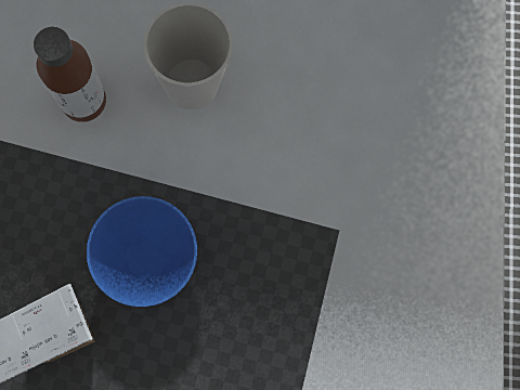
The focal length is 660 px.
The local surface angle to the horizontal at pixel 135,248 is 1 degree.
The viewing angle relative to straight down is 12 degrees.
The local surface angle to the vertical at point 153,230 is 49 degrees.
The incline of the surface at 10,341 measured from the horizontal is 21 degrees.
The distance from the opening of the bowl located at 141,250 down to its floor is 5.0 cm.
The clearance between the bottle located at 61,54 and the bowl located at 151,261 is 10.2 cm.
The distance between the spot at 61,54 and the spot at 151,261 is 21.5 cm.
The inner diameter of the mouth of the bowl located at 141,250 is 9.5 cm.
